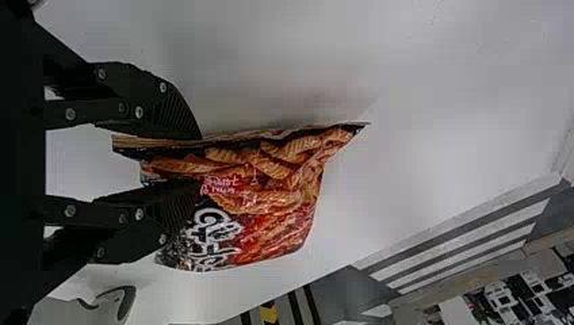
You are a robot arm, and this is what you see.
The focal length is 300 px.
Where along the depth axis is the point at 126,274, counting from the camera in meters?
Answer:
0.38 meters
Check if the point at 547,290 is closer to camera than the point at 488,160.
Answer:
No
Relative to the camera, is the point at 524,283 nearer than the point at 540,144?
Answer:
No
